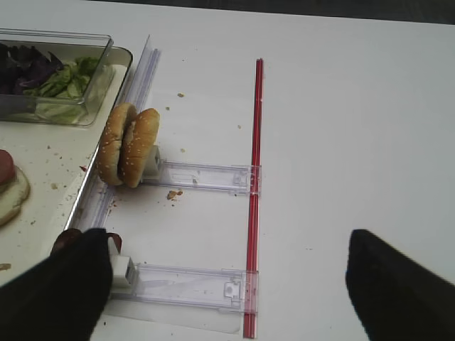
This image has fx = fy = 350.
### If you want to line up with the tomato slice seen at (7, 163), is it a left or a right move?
left

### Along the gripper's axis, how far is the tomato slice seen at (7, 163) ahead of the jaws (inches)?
10.2

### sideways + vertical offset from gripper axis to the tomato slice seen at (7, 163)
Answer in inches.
left by 9.5, down by 2.8

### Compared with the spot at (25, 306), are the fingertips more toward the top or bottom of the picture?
top

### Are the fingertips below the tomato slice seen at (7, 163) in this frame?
yes

